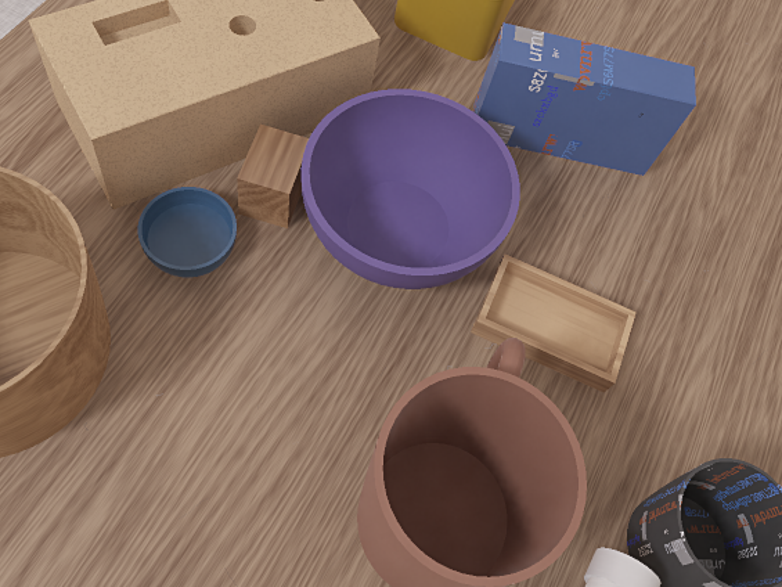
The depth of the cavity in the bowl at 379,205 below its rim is 5.0 centimetres.
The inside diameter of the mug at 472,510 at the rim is 7.5 centimetres.
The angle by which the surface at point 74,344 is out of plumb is 1°.
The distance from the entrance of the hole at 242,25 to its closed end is 1.1 centimetres.
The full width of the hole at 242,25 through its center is 1.4 centimetres.
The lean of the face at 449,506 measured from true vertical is 90°.
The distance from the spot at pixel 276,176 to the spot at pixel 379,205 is 6.7 centimetres.
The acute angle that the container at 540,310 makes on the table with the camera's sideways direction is 23°.
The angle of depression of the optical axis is 64°.
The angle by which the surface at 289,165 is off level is 1°.
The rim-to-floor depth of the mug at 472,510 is 9.0 centimetres.
